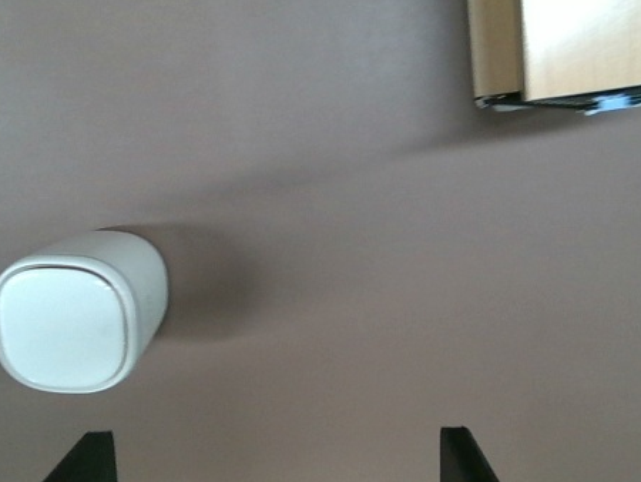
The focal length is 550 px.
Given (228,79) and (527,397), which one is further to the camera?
(527,397)

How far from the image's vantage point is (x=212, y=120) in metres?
0.57

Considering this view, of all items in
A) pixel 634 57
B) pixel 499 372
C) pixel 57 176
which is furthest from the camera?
pixel 499 372

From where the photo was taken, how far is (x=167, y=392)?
655 mm

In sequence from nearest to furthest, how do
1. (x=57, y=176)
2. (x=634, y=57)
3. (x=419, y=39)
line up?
1. (x=634, y=57)
2. (x=419, y=39)
3. (x=57, y=176)

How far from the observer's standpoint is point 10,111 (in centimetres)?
57.4

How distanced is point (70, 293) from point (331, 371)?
30.5cm

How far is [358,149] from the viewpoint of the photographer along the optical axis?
1.904ft

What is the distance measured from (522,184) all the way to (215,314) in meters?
0.37

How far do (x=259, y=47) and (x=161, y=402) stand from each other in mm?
424

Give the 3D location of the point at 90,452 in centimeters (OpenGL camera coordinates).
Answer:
(-5.5, -5.1, -13.1)

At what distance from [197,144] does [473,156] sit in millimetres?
293

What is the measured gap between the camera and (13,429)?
0.67 m

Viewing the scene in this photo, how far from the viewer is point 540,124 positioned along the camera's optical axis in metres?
0.57

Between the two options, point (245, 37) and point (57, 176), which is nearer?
point (245, 37)

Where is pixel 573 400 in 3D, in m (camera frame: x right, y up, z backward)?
(0.300, -0.189, -0.651)

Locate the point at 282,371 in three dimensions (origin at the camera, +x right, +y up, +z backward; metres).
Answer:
(-0.044, -0.153, -0.646)

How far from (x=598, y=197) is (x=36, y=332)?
57.9cm

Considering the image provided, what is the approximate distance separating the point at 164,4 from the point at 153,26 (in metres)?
0.02

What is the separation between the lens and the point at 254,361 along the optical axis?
64.3cm

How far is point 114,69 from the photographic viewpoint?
56.2cm

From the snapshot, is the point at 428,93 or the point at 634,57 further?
the point at 428,93

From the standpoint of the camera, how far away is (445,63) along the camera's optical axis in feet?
1.83
